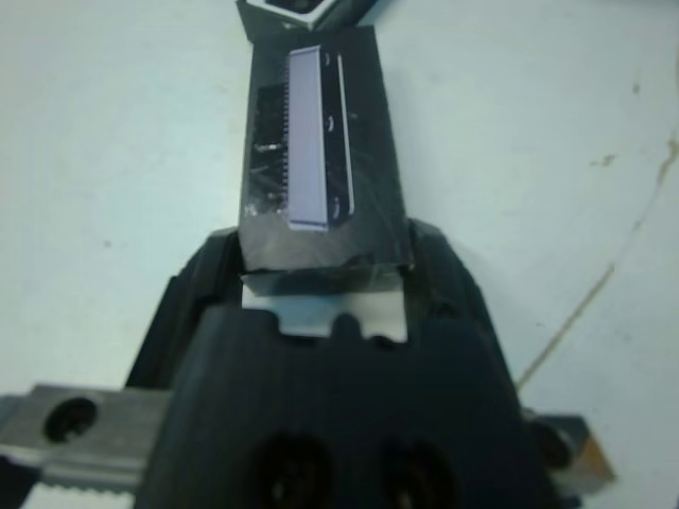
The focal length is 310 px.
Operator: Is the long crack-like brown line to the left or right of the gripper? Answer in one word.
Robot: Right
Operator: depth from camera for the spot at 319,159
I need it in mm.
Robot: 108 mm
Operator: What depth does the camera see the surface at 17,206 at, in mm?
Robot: 153 mm
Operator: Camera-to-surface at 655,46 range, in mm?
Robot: 146 mm
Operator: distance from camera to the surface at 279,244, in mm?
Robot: 99 mm
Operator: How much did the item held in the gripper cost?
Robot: I can't tell its price from the photo.
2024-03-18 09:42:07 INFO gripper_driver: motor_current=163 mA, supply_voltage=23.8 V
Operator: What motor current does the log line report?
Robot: The log line reports a motor current of 163 mA.
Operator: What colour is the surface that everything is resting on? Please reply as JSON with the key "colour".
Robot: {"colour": "white"}
